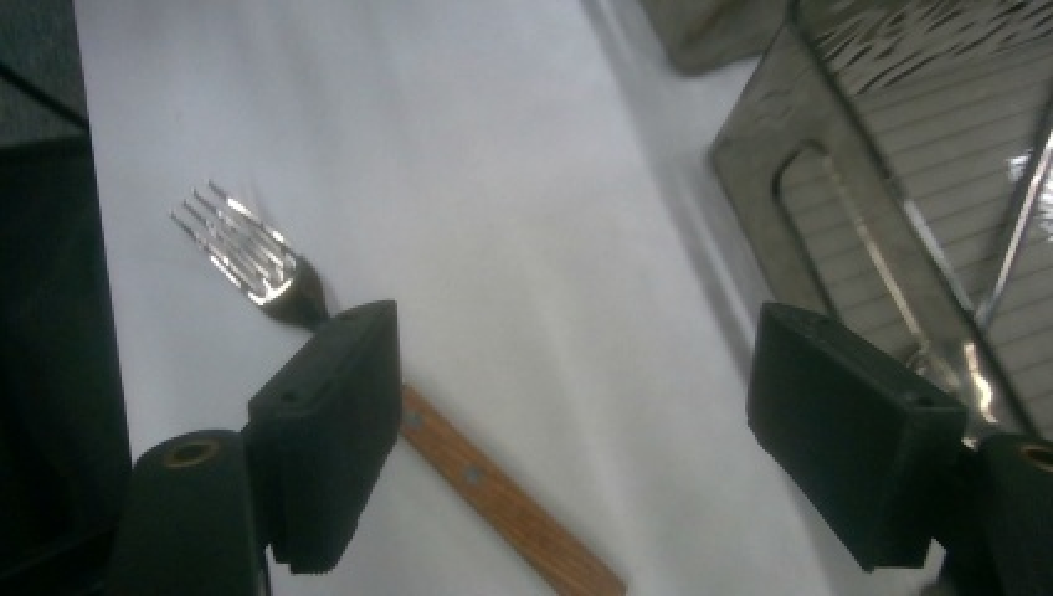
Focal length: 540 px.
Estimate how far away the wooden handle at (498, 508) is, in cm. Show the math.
Real size ≈ 1.5 cm
Opposite edges: (487, 521), (517, 488)
Size in the image = sqrt((517 - 487)^2 + (521 - 488)^2) = 45 px
Depth = focal length * real size / size in the image = 540 * 1.5 / 45 = 18.0 cm
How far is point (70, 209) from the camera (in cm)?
26.0
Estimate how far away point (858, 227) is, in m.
0.15
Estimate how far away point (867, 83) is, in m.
0.21
